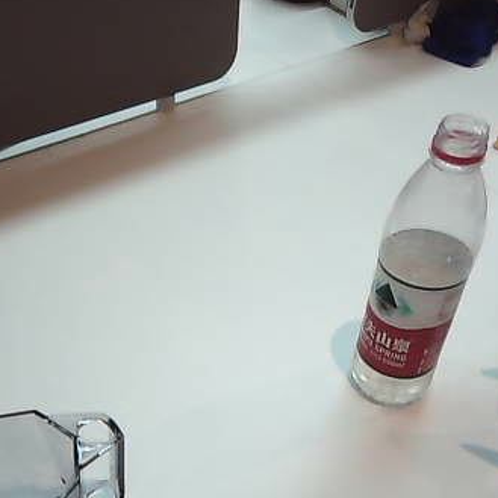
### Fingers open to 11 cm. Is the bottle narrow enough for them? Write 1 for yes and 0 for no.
1

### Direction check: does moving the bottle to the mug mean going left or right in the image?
left

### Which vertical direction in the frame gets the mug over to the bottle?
up

